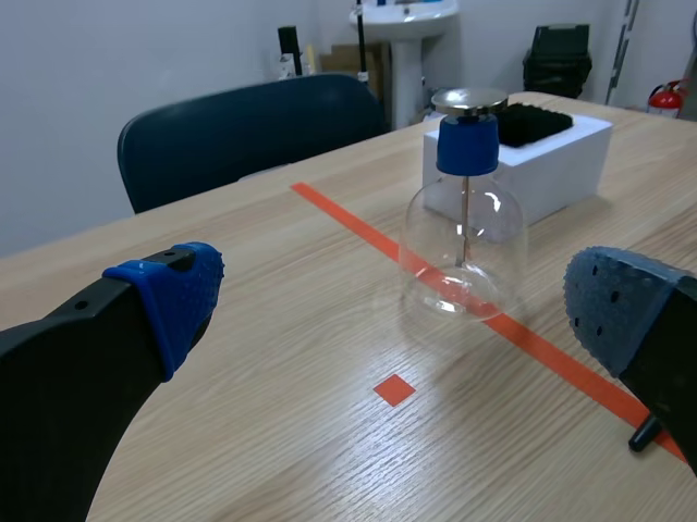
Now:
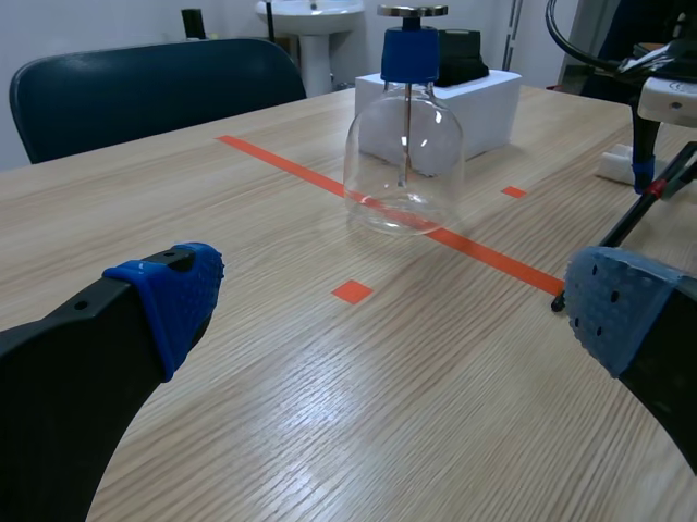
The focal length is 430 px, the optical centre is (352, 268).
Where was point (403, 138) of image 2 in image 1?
[457, 230]
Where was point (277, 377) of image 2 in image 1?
[306, 489]
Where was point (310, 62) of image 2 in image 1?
[401, 69]
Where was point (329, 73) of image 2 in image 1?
[420, 77]
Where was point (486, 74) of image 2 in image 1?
[569, 125]
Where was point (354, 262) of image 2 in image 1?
[402, 352]
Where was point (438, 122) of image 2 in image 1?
[496, 210]
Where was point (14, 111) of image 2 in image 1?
[120, 162]
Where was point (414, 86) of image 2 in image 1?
[472, 178]
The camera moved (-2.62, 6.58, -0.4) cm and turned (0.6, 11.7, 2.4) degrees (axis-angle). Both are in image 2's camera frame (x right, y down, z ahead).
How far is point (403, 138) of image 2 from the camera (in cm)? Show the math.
Match in image 1: (457, 230)
Lens distortion: small
Without the rotation = (457, 230) rotated by (-0.6, -11.7, -2.4) degrees = (366, 233)
Parallax in y = 233 - 138 = 95 px
Pixels from centre = 233 - 268 = -35 px
Depth = (focal length * move down - pixels from centre * move ahead) / parallax = (430 * 6.58 - (-35) * (-0.4)) / 95 = (2829.4 - 14) / 95 = 2815.4 / 95 = 29.6 cm
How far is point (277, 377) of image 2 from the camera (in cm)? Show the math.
Match in image 1: (306, 489)
Lens distortion: small
Without the rotation = (306, 489) rotated by (-0.6, -11.7, -2.4) degrees = (223, 508)
Parallax in y = 508 - 377 = 131 px
Pixels from centre = 508 - 268 = 240 px
Depth = (focal length * move down - pixels from centre * move ahead) / parallax = (430 * 6.58 - 240 * (-0.4)) / 131 = (2829.4 - (-96)) / 131 = 2925.4 / 131 = 22.3 cm
